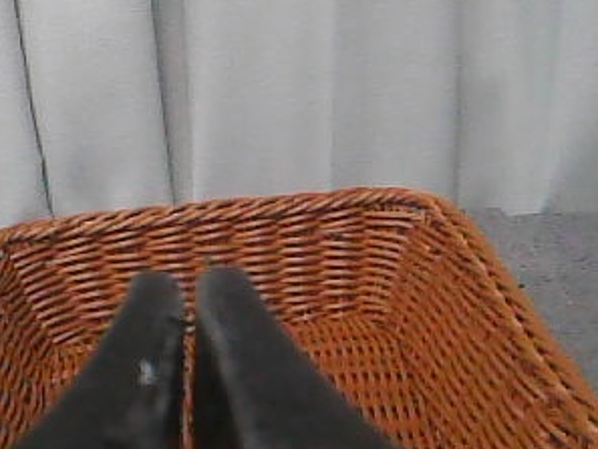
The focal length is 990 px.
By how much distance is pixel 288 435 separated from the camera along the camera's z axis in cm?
7.7

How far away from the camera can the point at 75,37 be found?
0.576 meters

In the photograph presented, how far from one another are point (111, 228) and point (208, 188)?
14.6 cm

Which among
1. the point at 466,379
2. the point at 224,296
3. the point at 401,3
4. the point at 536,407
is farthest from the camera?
the point at 401,3

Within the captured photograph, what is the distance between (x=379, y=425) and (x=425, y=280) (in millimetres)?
82

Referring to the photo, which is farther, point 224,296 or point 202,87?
point 202,87

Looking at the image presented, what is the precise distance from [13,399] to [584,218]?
382 mm

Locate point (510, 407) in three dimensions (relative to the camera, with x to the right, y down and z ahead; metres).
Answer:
(0.078, 0.067, 0.398)

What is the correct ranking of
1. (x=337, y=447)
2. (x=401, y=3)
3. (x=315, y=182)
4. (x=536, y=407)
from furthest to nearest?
(x=315, y=182) > (x=401, y=3) > (x=536, y=407) > (x=337, y=447)

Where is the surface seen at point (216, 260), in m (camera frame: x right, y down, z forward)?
(-0.042, 0.019, 0.512)

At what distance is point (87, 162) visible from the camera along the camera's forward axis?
618mm

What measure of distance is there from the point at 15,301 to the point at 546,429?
0.819ft

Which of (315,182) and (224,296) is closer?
(224,296)

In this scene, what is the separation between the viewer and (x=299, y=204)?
20.25 inches

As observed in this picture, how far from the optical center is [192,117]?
615mm

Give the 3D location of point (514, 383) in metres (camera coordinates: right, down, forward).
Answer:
(0.080, 0.059, 0.400)

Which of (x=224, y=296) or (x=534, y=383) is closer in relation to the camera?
(x=224, y=296)

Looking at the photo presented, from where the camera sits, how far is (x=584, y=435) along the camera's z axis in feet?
1.174

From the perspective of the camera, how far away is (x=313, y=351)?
1.613ft

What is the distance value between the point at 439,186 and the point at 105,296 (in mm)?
247

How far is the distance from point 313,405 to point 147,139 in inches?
21.39

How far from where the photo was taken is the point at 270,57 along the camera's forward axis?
0.596 meters

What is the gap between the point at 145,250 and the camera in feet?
1.662
